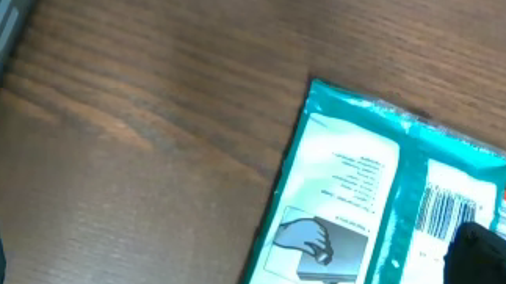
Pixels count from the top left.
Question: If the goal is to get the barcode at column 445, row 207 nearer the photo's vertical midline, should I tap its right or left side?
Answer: Right.

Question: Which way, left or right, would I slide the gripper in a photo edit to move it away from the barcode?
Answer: Left.

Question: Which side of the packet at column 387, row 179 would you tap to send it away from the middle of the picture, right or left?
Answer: Left.

